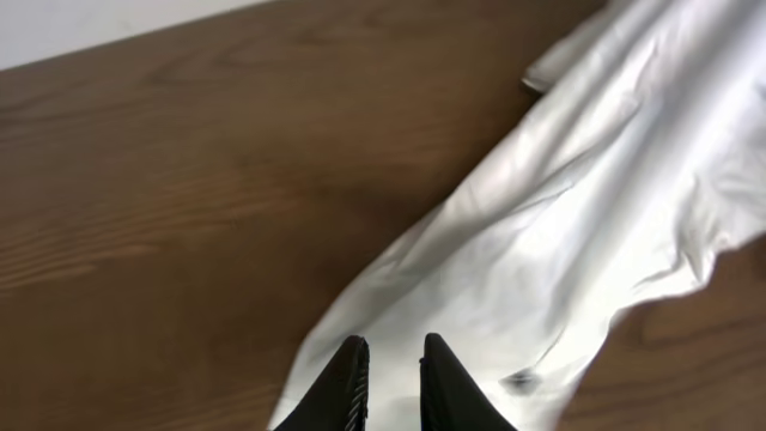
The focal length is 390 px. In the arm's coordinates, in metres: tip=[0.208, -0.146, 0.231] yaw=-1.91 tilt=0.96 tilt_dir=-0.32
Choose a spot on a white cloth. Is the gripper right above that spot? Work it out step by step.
White cloth: pixel (583, 228)
Spot straight below the gripper: (394, 405)
Error right in the picture ≈ 0.176 m
Error up in the picture ≈ 0.149 m
Picture right, in the arm's axes = (cos(yaw), sin(yaw)) = (cos(-1.91), sin(-1.91)) = (-0.333, -0.943)
Picture up, in the arm's axes = (-sin(yaw), cos(yaw)) = (0.943, -0.333)
Move = error right · picture right + error up · picture up = 0.176 · (-0.333, -0.943) + 0.149 · (0.943, -0.333) = (0.082, -0.216) m
Goal = tip + move = (0.208, -0.146) + (0.082, -0.216) = (0.290, -0.362) m
Length of the move = √(0.082² + (-0.216)²) = 0.231 m
Lined up (within 0.02 m)? 0.231 ≥ 0.02, so no
